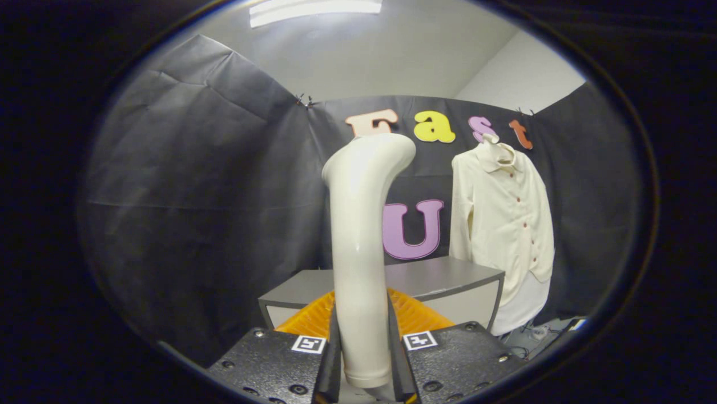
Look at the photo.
Q: how far is the grey table seen at (440,278) from the cream button-up shirt seen at (503,219) in real life
Use centimetres. No need to be exact.
A: ~31 cm
Q: Tell me the distance between the camera and the grey table seen at (440,278). Use centimetres. No need to be exact.
A: ~36 cm
Q: What distance separates the cream button-up shirt seen at (503,219) from the camera, in centimetres? No need to be exact.
A: ~45 cm
Q: How far does the camera sit from the surface at (273,252), in centimetres? No need to be exact.
A: ~51 cm
Q: Distance of the surface at (405,188) from camera < 30 cm? Write 1 for yes and 0 for no.
A: 0
Q: In this picture, how far from the camera is the surface at (496,219), in centimetres? No need to be exact.
A: ~45 cm
